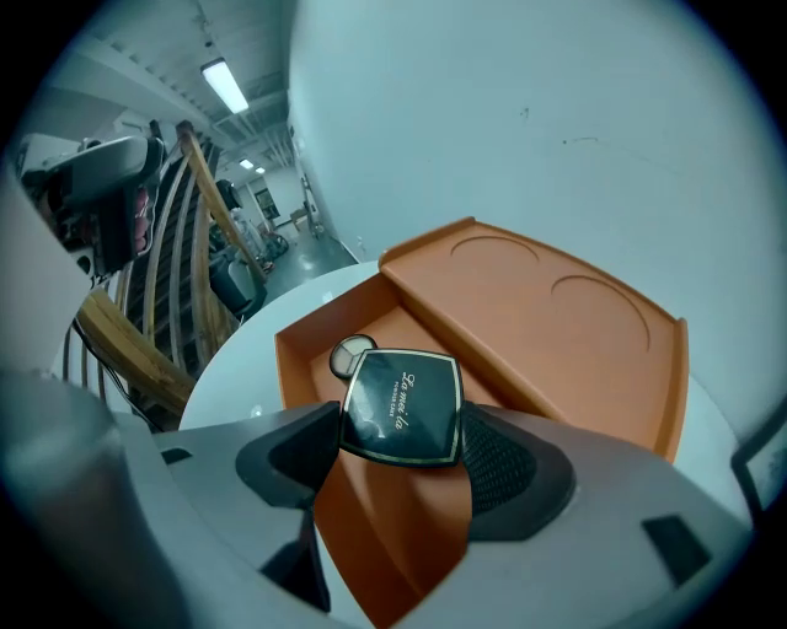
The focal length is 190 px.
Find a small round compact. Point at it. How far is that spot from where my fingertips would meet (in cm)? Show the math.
Where the fingertips would meet: pixel (382, 401), depth ≈ 10.7 cm
Small round compact: pixel (346, 356), depth ≈ 16.8 cm
Forward = object depth - fingertip depth = 16.8 - 10.7 = 6.1 cm
Right of the fingertips ≈ -3.8 cm
Down from the fingertips ≈ -1.3 cm
Distance = √(forward² + right² + down²) = √(6.1² + (-3.8)² + (-1.3)²) = 7.3 cm
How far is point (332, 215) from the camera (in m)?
1.832
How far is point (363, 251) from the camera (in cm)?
138.2
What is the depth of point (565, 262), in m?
0.129
